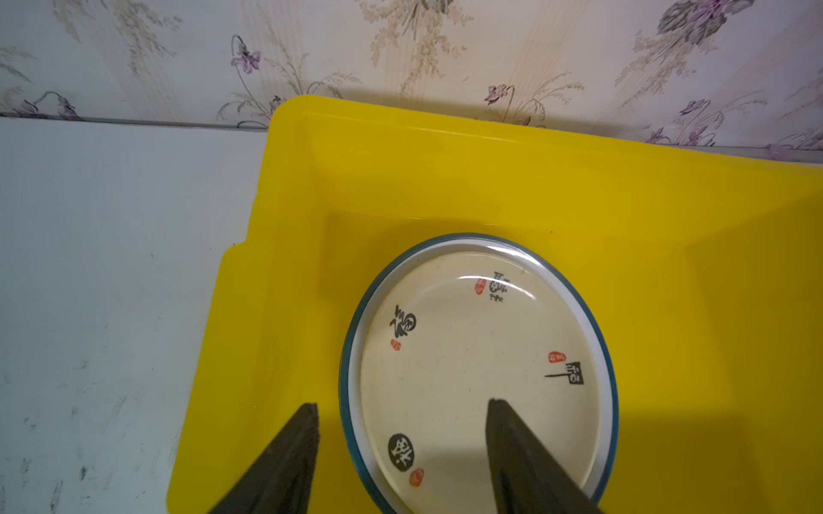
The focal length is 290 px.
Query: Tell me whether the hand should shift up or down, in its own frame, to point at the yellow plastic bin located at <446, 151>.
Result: up
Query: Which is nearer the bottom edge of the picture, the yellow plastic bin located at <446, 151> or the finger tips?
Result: the finger tips
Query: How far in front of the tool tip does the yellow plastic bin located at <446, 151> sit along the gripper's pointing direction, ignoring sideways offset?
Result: 4.6 inches
